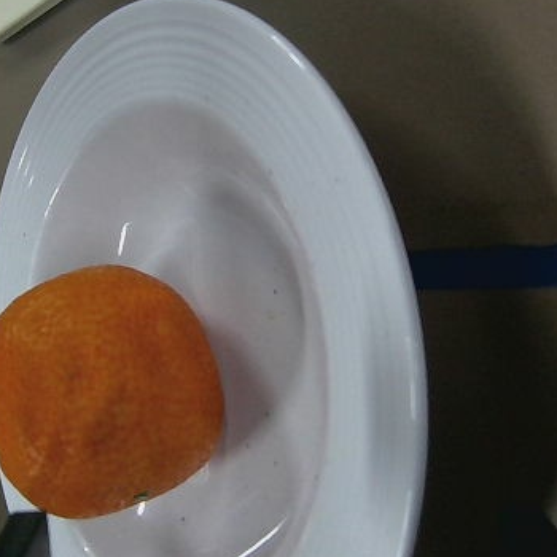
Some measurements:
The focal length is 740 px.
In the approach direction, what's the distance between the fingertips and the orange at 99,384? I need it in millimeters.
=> 41
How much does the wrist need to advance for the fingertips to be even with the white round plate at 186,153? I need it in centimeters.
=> 7.9
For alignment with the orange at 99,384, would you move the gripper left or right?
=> left
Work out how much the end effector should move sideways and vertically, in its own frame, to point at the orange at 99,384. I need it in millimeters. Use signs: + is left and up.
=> +43, +21
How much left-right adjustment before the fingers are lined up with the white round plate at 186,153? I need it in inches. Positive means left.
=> +0.8
